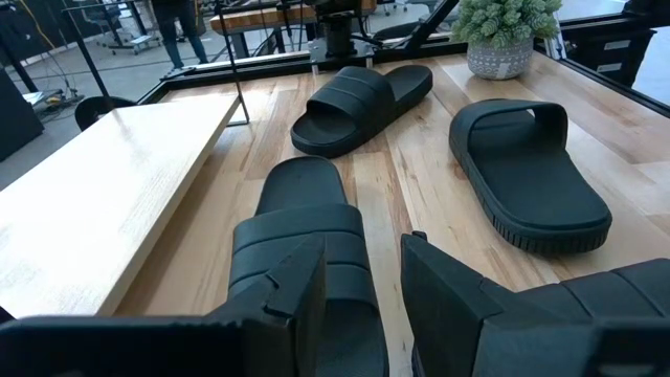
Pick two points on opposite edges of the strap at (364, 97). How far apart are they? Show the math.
Physical span ≈ 9.7 cm
Edge pixels: (323, 85), (394, 107)
Apparent span = sqrt((394 - 323)^2 + (107 - 85)^2) = 74 px
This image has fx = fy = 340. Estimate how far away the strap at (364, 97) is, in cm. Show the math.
Distance = focal length * physical span / apparent span = 340 * 9.7 / 74 = 44.6 cm
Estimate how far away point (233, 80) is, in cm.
70.3
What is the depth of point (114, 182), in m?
0.339
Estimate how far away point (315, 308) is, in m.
0.080
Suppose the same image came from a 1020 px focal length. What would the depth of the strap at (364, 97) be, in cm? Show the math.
Distance = focal length * physical span / apparent span = 1020 * 9.7 / 74 = 133.7 cm
